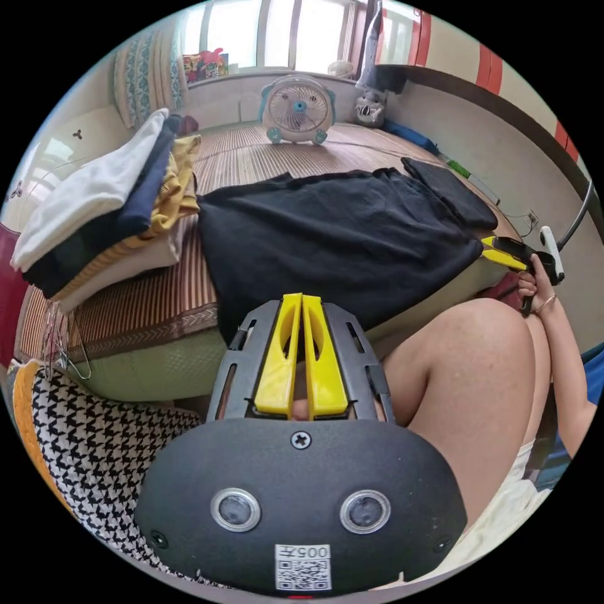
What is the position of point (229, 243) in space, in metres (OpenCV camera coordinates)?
(-0.112, -0.095, 0.241)

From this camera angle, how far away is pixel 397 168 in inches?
19.38

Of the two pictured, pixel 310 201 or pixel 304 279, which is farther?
pixel 310 201

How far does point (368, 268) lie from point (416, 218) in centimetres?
22.4

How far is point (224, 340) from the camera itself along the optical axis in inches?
8.42

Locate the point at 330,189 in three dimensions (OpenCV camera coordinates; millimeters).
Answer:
(59, -265, 348)

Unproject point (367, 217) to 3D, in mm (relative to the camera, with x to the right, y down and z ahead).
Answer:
(127, -180, 318)

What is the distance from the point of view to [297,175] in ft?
1.275

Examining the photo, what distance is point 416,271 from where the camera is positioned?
27.8cm

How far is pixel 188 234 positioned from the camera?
0.272 meters

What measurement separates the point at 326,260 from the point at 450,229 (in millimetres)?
350

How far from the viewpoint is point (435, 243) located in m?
0.299

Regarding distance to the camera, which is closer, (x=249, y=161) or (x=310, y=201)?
(x=310, y=201)

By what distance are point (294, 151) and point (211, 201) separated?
43.0 cm

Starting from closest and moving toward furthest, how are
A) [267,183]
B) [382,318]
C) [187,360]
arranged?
[187,360], [382,318], [267,183]

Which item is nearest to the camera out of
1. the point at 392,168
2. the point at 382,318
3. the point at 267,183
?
the point at 382,318

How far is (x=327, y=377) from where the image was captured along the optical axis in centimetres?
7.4

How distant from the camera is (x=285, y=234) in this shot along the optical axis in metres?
0.282

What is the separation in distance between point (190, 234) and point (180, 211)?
75mm

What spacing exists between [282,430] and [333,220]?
330 mm

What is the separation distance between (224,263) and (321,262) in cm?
14.2

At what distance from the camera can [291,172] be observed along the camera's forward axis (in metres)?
0.397
